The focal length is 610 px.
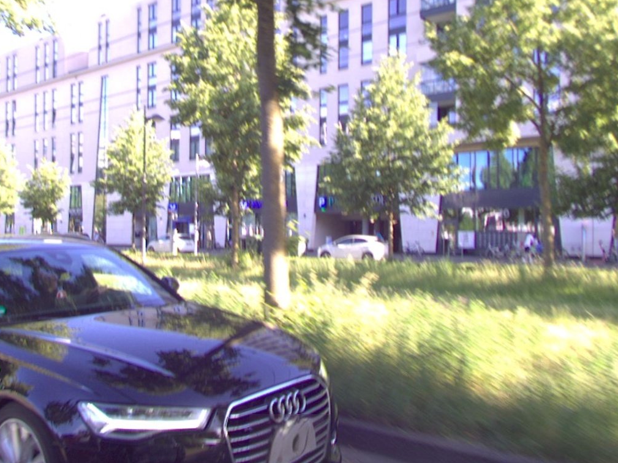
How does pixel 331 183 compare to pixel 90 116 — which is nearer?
pixel 331 183

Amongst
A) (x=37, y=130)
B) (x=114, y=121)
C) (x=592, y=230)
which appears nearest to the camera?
(x=592, y=230)

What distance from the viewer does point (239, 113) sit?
19.2 m

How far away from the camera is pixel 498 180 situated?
4166cm

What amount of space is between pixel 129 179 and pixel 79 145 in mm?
31213

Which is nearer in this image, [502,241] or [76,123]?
[502,241]

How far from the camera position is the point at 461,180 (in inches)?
1212

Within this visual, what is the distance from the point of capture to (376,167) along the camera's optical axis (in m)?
33.0

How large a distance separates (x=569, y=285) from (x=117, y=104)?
188ft

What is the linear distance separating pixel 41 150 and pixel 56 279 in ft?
243

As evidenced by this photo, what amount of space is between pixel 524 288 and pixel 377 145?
52.5 ft

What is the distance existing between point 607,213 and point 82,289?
24670 millimetres

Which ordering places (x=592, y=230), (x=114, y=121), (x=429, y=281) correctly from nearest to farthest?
(x=429, y=281), (x=592, y=230), (x=114, y=121)

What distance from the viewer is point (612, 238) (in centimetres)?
3800

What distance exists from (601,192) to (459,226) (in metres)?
17.6

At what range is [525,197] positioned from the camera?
40.7m

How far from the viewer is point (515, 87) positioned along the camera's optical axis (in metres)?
15.7

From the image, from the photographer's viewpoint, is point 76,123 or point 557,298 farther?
point 76,123

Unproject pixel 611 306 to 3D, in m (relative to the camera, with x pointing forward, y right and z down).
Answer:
(12.86, 5.82, 1.42)

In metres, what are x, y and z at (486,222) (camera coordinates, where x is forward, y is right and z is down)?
(43.40, 11.77, -0.61)

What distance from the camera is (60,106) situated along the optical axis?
69515 mm

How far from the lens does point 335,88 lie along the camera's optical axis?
6410mm

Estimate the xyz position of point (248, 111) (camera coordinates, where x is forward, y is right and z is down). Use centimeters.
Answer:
(1868, -187, -362)
